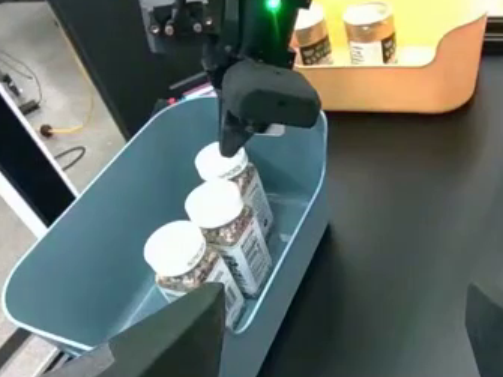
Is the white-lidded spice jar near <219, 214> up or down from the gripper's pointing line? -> Down
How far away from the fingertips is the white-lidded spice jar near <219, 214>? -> Approximately 29 cm
